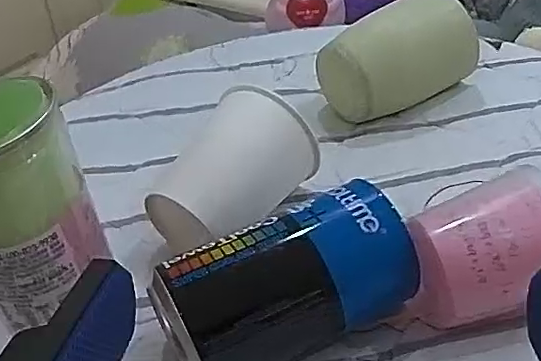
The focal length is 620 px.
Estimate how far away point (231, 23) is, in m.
1.311
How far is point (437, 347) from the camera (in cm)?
26.9
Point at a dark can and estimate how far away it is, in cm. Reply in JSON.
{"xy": [247, 302], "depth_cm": 23.9}
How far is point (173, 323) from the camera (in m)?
0.236
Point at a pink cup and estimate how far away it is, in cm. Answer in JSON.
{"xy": [480, 244], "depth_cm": 25.7}
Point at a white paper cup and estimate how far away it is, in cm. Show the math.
Pixel: (252, 153)
Opposite edges: (160, 232), (295, 110)
Size in the image = sqrt((295 - 160)^2 + (232 - 110)^2) = 182 px
Physical size: about 10.2 cm
Distance = focal length * physical size / size in the image = 620 * 10.2 / 182 = 34.7 cm
